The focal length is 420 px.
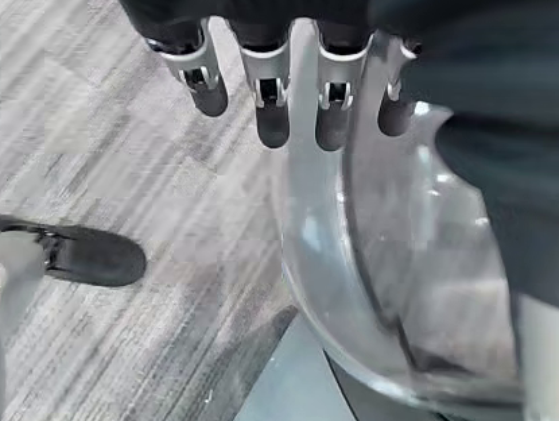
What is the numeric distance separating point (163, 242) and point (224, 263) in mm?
88

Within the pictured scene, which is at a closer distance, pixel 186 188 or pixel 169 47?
pixel 169 47

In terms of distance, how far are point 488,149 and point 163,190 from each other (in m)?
0.547

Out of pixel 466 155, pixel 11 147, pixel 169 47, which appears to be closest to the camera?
pixel 466 155

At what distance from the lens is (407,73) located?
7.1 cm

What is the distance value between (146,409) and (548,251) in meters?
0.604

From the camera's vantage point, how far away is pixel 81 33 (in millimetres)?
550

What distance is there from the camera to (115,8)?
56.0 centimetres

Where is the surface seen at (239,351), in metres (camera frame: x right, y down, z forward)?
(-0.057, 0.202, 0.619)

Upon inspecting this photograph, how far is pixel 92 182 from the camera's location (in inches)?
21.73

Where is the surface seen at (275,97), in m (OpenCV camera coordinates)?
(-0.001, -0.043, 0.158)

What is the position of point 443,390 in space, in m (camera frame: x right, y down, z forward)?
(0.095, 0.104, 0.240)

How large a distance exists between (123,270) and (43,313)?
10.2 centimetres

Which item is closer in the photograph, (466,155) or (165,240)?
(466,155)

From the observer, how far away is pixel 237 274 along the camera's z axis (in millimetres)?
616

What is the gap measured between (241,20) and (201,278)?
534 mm

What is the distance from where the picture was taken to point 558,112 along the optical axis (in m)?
0.057

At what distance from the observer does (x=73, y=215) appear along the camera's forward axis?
54.5 cm

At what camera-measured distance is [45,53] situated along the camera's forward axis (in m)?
0.537

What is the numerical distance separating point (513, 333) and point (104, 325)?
55.3 centimetres

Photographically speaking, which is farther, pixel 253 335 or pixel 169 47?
pixel 253 335

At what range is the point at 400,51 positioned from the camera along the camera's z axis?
0.081 m

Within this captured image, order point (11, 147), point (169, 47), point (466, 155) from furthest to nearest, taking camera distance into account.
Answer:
point (11, 147) > point (169, 47) > point (466, 155)
